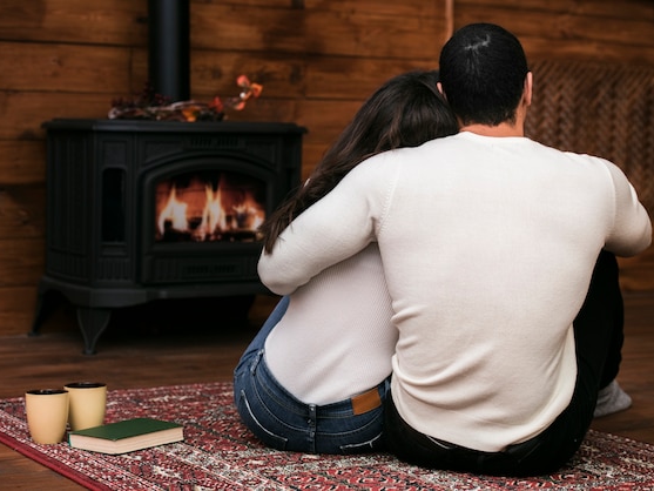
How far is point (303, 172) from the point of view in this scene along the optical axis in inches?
176

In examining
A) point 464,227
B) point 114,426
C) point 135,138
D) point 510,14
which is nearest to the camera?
point 464,227

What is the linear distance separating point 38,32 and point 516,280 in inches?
95.4

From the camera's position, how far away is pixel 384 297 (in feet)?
7.04

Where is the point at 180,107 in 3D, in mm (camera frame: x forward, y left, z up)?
(3758, 463, 435)

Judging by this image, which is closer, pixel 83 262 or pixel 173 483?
pixel 173 483

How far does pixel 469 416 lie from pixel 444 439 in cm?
7

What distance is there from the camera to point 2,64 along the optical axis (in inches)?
152

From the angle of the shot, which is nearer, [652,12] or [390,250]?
[390,250]

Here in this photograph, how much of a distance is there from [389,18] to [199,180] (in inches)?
49.8

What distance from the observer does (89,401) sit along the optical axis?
2.40 m

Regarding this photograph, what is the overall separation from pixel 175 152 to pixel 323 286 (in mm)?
1613

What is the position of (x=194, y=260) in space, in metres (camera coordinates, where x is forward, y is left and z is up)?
(3.74, 0.42, -0.05)

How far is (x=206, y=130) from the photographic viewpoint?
12.1ft

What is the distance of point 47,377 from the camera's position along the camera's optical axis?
3257 millimetres

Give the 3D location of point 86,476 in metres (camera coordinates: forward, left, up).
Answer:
(2.12, 0.43, -0.41)

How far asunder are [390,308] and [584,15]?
11.2 feet

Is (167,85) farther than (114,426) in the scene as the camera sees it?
Yes

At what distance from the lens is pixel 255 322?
4353 mm

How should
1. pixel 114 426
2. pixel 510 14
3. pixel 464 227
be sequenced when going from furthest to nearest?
pixel 510 14
pixel 114 426
pixel 464 227

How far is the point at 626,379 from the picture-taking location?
3332 millimetres

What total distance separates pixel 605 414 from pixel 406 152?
1.12 m

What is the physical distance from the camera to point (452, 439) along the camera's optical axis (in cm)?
207
